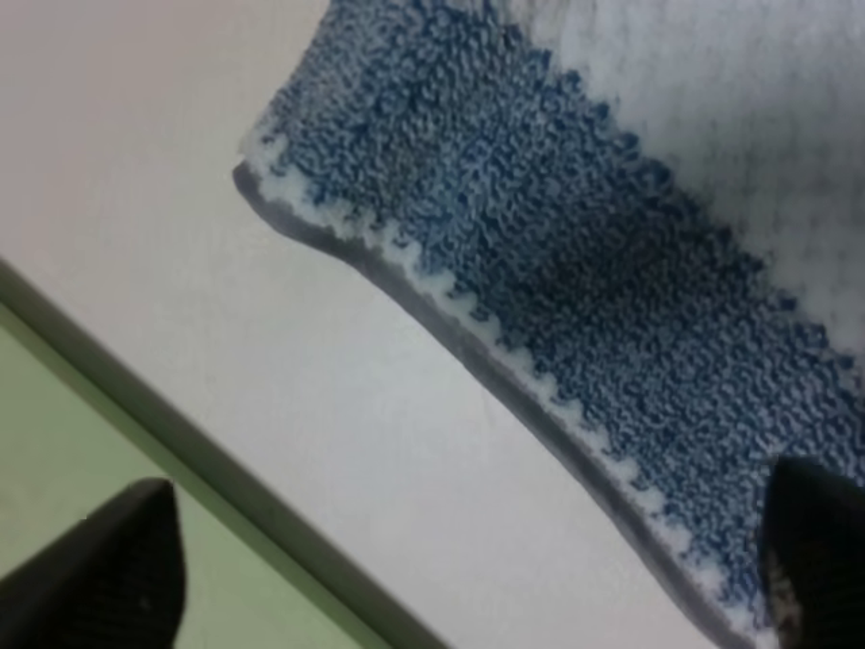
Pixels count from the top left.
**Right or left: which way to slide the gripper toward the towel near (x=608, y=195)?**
right

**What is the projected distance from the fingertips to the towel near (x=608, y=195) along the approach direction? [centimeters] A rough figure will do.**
~7 cm

